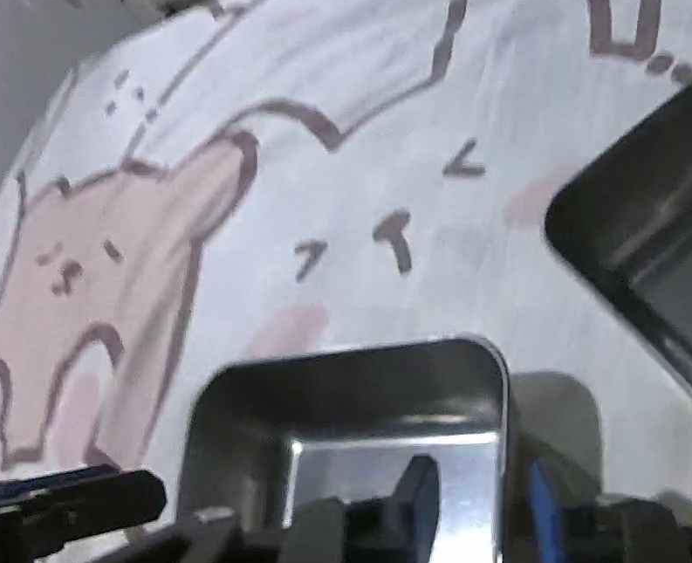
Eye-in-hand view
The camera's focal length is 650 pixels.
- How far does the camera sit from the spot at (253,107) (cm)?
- Along the camera's viewing axis, the spot at (253,107) is 43.8 cm out.
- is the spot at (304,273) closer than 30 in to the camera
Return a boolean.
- true
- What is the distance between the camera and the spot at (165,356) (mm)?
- The camera sees the spot at (165,356) at a depth of 359 mm.
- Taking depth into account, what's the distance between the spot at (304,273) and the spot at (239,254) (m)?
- The direct distance between the spot at (304,273) and the spot at (239,254) works out to 0.055 m.
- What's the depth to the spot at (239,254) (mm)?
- The range from the camera to the spot at (239,254) is 364 mm.
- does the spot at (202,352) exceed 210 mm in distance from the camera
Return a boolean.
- true
